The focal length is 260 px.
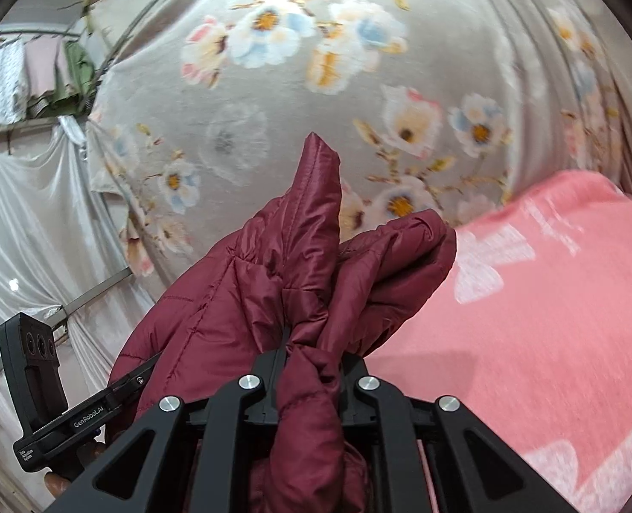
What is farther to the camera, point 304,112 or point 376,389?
point 304,112

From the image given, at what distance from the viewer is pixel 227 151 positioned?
613 mm

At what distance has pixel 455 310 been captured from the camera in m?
0.443

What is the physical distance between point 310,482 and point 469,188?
728mm

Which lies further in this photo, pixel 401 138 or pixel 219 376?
pixel 401 138

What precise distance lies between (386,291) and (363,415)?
0.200 ft

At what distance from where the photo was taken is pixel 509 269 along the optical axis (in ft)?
1.413

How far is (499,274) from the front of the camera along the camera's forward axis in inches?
17.26

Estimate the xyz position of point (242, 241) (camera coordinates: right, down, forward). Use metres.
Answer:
(-0.045, -0.009, 0.156)

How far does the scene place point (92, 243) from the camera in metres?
0.660

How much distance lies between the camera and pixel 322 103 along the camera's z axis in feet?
1.766

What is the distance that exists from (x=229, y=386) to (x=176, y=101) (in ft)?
2.497

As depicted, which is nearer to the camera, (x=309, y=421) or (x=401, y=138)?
(x=309, y=421)

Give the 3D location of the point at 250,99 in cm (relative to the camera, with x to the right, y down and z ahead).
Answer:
(-15.5, -38.0, 54.1)

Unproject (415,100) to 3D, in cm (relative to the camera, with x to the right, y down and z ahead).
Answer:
(23.7, -37.0, 51.2)

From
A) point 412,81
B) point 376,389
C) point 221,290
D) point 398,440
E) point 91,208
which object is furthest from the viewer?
point 91,208

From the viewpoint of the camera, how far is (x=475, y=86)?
1.491ft

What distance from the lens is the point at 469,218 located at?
646 mm

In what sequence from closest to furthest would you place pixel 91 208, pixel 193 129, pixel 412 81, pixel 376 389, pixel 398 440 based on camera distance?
pixel 398 440 → pixel 376 389 → pixel 412 81 → pixel 193 129 → pixel 91 208

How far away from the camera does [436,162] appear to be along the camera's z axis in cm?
58.1

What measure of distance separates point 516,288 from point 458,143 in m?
0.379

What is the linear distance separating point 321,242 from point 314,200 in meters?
0.023

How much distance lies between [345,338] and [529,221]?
0.690 metres
